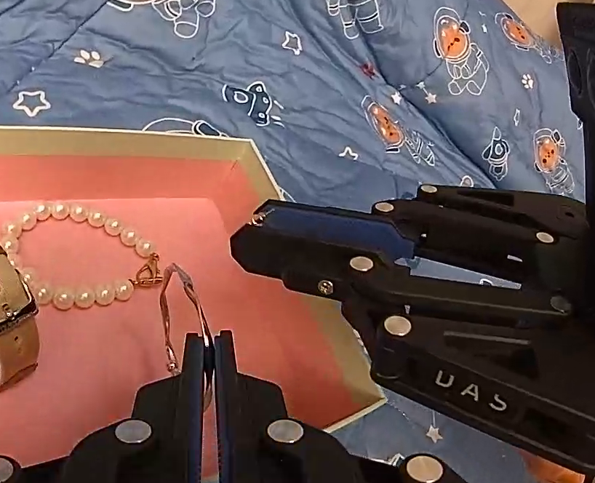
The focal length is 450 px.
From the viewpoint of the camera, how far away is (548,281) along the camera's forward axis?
0.420 ft

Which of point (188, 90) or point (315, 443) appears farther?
point (188, 90)

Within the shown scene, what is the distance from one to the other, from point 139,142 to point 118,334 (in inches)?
3.48

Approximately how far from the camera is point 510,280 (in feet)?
0.511

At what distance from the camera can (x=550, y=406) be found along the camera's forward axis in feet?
0.273

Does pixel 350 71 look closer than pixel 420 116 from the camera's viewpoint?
Yes

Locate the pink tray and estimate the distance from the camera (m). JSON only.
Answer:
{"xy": [97, 169], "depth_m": 0.194}

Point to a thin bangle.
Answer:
(184,315)

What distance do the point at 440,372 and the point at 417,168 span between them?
1.324ft

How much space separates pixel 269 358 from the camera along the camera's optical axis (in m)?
0.219

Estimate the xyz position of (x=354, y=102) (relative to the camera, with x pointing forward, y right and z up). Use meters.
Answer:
(0.440, 0.062, 0.141)

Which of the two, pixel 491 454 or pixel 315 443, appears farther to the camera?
pixel 491 454

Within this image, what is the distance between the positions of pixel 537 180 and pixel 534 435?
1.939 feet

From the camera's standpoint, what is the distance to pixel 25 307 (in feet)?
0.365

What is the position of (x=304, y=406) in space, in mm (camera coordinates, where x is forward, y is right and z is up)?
(213, 6, -82)

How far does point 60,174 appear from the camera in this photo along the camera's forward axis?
0.603ft

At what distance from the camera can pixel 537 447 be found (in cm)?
8.8

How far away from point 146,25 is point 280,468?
0.313 metres

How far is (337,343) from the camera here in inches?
7.68
